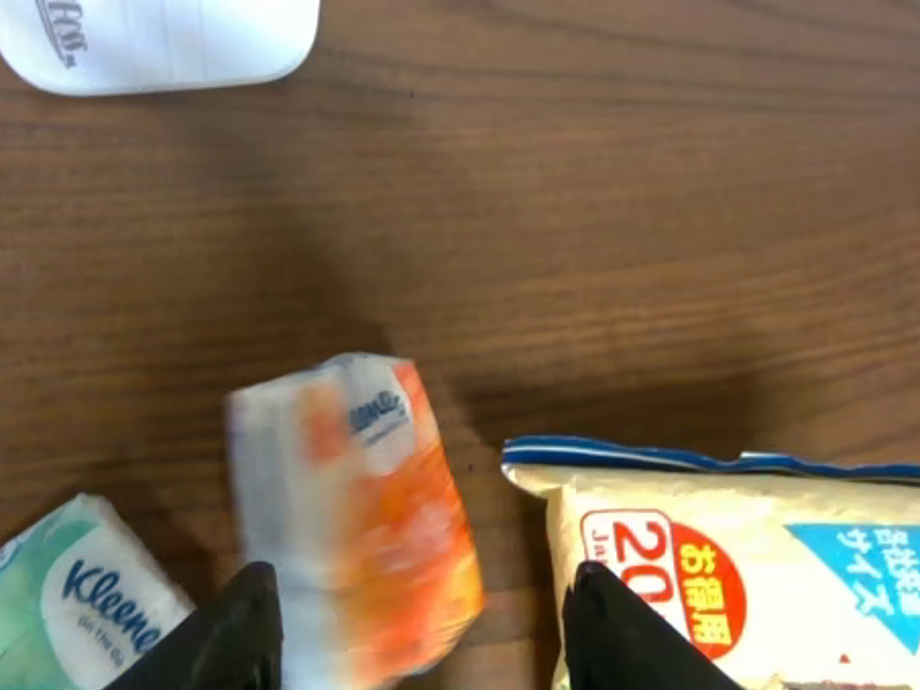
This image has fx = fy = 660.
Vertical misalignment, gripper frame, to the green packet at (68, 603): how much and which way? No need to be exact.
Answer: 29 mm down
How far forward of the tool tip is the green packet at (68, 603), along the tool axis? No need to be exact.
Answer: 28 mm
Would the gripper have to move left or right to meet the green packet at (68, 603)?
Answer: left
